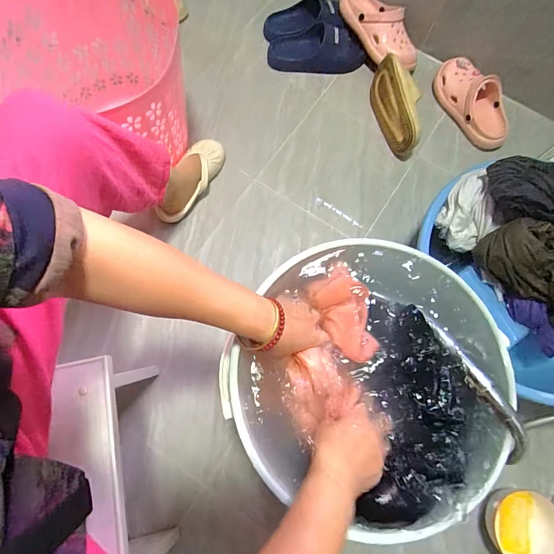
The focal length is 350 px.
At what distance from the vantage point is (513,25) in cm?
89.0

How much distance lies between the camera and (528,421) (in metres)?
0.61

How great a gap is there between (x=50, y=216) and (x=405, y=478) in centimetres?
43.3

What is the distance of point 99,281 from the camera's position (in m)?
0.28

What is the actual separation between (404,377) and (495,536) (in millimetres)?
507

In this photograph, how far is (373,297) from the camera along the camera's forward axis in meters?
0.45

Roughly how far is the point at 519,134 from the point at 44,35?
124.6cm

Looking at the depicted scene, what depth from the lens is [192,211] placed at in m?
0.85

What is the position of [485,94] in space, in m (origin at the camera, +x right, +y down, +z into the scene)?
(0.566, -0.495, 0.940)

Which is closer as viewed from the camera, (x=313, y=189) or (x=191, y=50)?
(x=313, y=189)

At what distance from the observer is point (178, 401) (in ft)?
2.39

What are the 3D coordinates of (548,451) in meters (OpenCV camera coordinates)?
(0.564, 0.362, 0.720)

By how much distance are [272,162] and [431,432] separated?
72.3 cm

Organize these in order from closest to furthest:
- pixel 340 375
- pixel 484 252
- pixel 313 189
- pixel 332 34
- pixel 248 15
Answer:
pixel 340 375 → pixel 484 252 → pixel 313 189 → pixel 332 34 → pixel 248 15

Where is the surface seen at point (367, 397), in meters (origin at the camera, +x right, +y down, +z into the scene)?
(0.108, 0.145, 0.417)

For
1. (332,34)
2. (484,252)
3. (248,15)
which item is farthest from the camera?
(248,15)

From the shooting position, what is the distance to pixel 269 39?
1.02 metres

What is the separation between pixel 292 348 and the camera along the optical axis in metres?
0.42

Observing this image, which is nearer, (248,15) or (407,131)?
(407,131)

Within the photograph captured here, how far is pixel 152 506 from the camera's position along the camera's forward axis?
67.4 centimetres

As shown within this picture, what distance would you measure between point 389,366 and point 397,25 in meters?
0.96

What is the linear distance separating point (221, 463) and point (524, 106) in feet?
4.00
